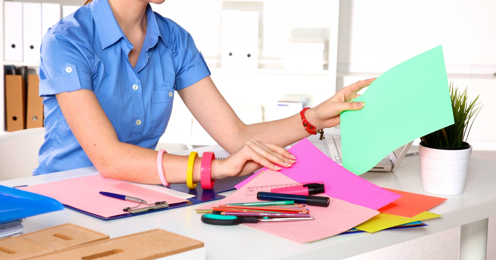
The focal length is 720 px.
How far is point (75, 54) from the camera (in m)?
1.62
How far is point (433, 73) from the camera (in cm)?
137.8
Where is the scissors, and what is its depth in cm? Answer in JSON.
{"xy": [243, 219], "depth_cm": 125.6}
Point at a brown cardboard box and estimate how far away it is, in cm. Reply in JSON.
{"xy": [132, 247], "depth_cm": 103.0}
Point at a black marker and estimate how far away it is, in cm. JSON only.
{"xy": [294, 198], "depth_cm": 132.8}
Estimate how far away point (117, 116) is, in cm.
176.9
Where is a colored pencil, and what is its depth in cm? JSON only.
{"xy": [265, 214], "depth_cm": 126.4}
